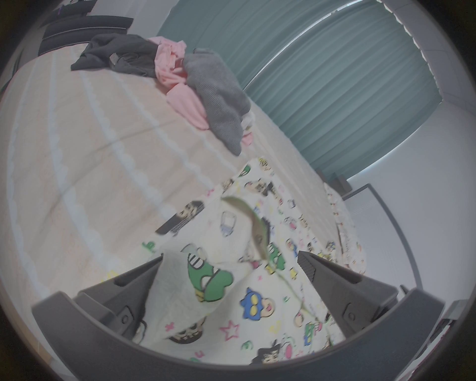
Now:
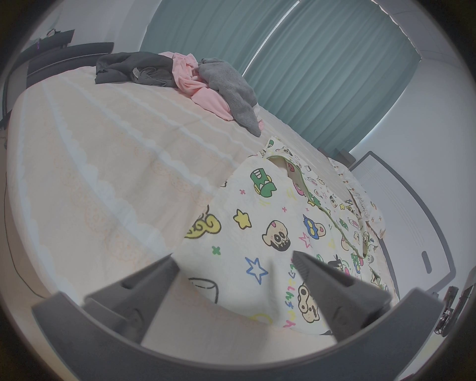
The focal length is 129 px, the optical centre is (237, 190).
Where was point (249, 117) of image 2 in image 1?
[230, 129]
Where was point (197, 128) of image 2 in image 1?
[139, 144]
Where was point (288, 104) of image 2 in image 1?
[296, 117]
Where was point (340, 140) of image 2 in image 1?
[340, 165]
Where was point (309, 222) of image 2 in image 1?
[254, 297]
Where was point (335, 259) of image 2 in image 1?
[275, 340]
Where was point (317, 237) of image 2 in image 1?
[258, 317]
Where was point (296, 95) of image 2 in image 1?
[306, 110]
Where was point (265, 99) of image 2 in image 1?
[272, 107]
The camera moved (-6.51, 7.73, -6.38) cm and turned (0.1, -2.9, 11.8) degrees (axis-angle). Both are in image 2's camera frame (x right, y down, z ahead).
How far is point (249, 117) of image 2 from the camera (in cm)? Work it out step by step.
In image 1: (230, 129)
Lens distortion: too large to triangulate
Depth by eye ≈ 34.4 cm
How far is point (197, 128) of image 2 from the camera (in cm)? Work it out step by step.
In image 1: (139, 144)
Lens distortion: too large to triangulate
Depth by eye ≈ 21.6 cm
